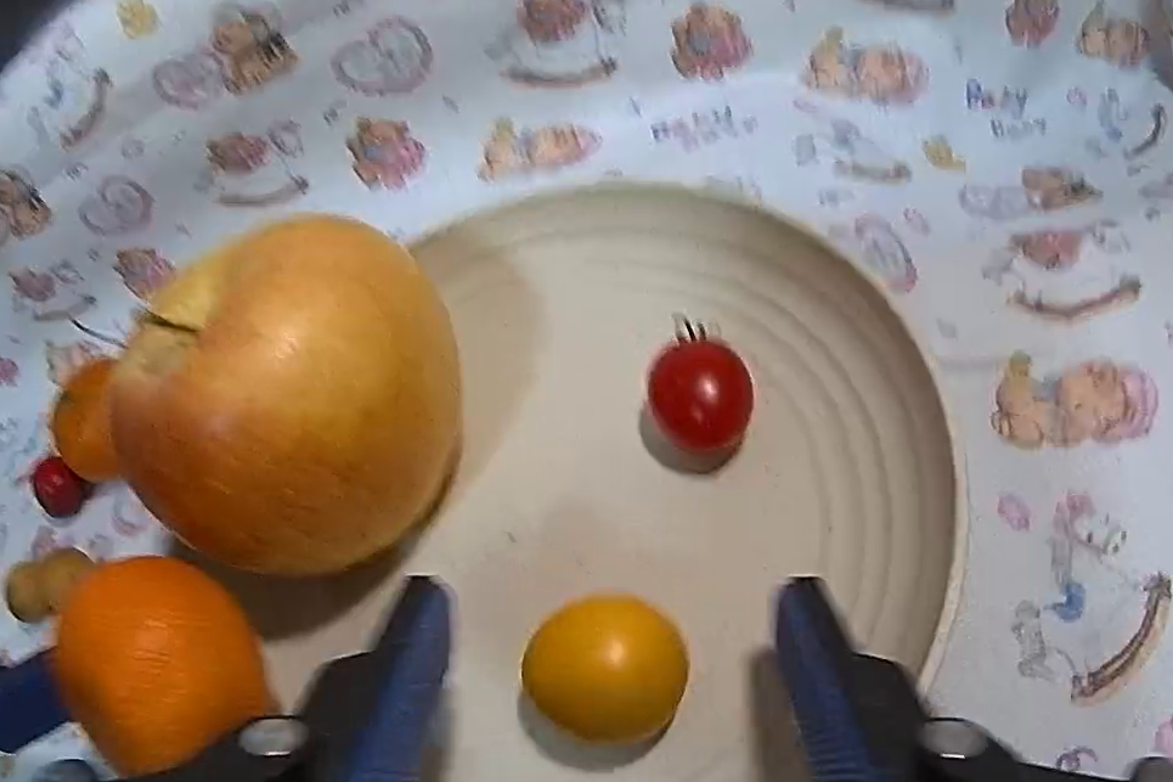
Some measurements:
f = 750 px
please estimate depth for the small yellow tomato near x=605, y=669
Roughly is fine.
12 centimetres
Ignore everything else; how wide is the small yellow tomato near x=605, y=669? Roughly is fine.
3 centimetres
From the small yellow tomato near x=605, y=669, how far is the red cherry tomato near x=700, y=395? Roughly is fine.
6 centimetres
